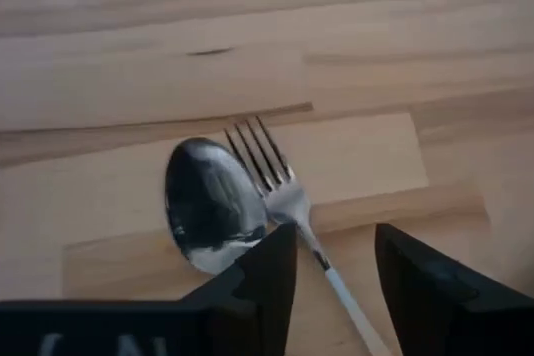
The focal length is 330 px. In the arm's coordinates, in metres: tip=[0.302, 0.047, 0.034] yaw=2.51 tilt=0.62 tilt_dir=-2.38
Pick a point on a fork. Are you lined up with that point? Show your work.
Fork: pixel (288, 204)
Spot straight below the gripper: (321, 248)
Offset right in the image: about -0.015 m
Offset up in the image: about 0.021 m
Image right, in the arm's axes = (cos(yaw), sin(yaw)) = (cos(2.51), sin(2.51)) = (-0.807, 0.590)
Image up, in the arm's axes = (-sin(yaw), cos(yaw)) = (-0.590, -0.807)
Move = offset right * image right + offset up * image up = -0.015 * (-0.807, 0.590) + 0.021 * (-0.590, -0.807) = (0.000, -0.026) m
Goal = tip + move = (0.302, 0.047) + (0.000, -0.026) = (0.302, 0.021) m
Length of the move = sqrt(0.000^2 + (-0.026)^2) = 0.026 m
Lined up (within 0.02 m)? 0.026 >= 0.02, so no
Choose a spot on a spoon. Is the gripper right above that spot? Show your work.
Spoon: pixel (211, 208)
Spot straight below the gripper: (321, 248)
Offset right in the image: about -0.048 m
Offset up in the image: about 0.015 m
Image right, in the arm's axes = (cos(yaw), sin(yaw)) = (cos(2.51), sin(2.51)) = (-0.807, 0.590)
Image up, in the arm's axes = (-sin(yaw), cos(yaw)) = (-0.590, -0.807)
Move = offset right * image right + offset up * image up = -0.048 * (-0.807, 0.590) + 0.015 * (-0.590, -0.807) = (0.030, -0.040) m
Goal = tip + move = (0.302, 0.047) + (0.030, -0.040) = (0.332, 0.007) m
Length of the move = sqrt(0.030^2 + (-0.040)^2) = 0.050 m
Lined up (within 0.02 m)? 0.050 >= 0.02, so no
